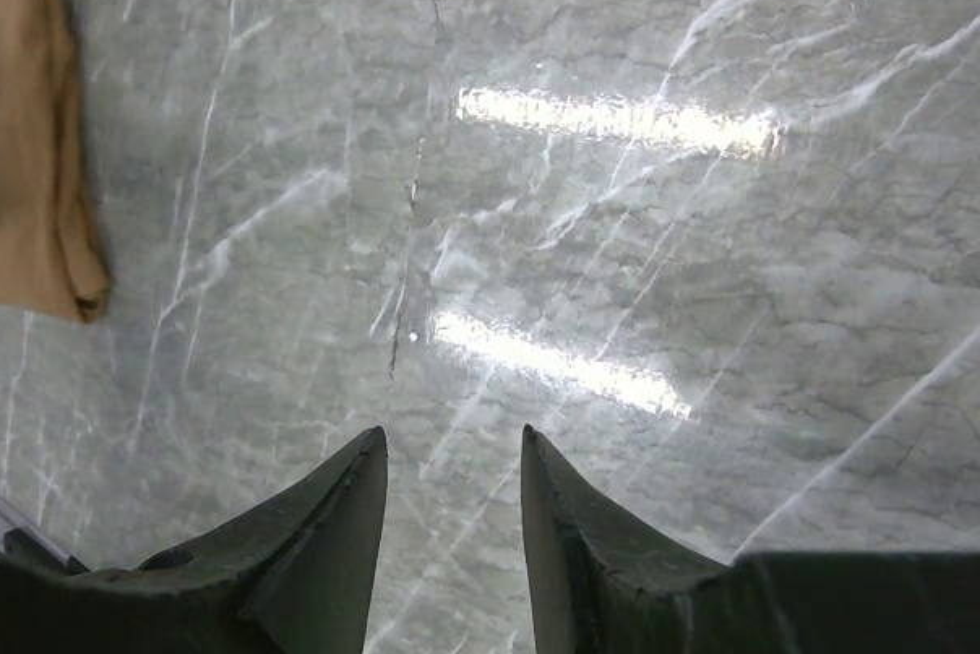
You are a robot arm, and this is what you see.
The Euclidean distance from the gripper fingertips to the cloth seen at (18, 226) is 363 millimetres.
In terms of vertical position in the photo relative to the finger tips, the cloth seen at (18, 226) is further up.
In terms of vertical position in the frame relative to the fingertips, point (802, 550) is further down.
